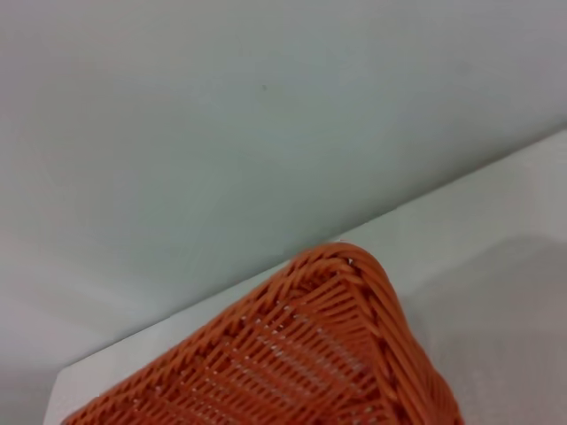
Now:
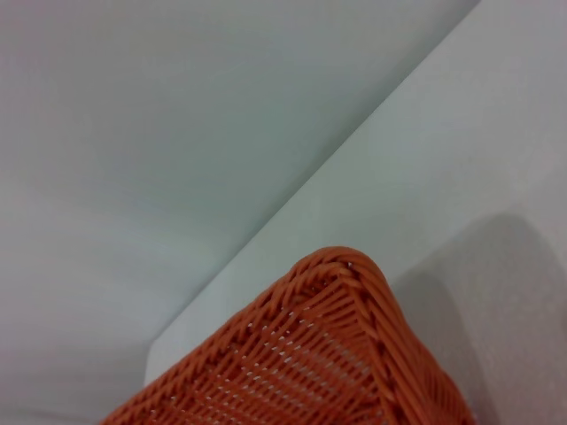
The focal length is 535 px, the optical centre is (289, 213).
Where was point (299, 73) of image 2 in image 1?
[290, 192]
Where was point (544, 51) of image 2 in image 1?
[505, 245]
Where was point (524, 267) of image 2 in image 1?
out of view
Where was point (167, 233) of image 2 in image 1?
[119, 287]
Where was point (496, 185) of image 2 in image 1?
[452, 347]
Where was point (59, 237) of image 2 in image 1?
[6, 275]
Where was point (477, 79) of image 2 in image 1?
[445, 243]
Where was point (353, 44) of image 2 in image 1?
[344, 181]
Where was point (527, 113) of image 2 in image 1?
[485, 293]
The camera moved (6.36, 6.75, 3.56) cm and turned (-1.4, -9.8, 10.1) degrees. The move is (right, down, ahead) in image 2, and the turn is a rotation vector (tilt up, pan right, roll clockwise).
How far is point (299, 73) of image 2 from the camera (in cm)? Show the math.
In image 1: (290, 192)
Lens distortion: small
Without the rotation = (290, 192) rotated by (1.4, 9.8, -10.1) degrees = (377, 171)
Disparity in y = 171 - 73 = 98 px
Pixels from centre = 171 - 213 = -42 px
Depth = (focal length × move down - pixels from centre × move ahead) / disparity = (535 × 6.75 - (-42) × 3.56) / 98 = (3611.25 - (-149.52)) / 98 = 3760.77 / 98 = 38.4 cm
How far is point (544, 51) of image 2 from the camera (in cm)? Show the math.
In image 1: (505, 245)
Lens distortion: small
Without the rotation = (505, 245) rotated by (1.4, 9.8, -10.1) degrees = (621, 184)
Disparity in y = 184 - 51 = 133 px
Pixels from centre = 184 - 213 = -29 px
Depth = (focal length × move down - pixels from centre × move ahead) / disparity = (535 × 6.75 - (-29) × 3.56) / 133 = (3611.25 - (-103.24)) / 133 = 3714.49 / 133 = 27.9 cm
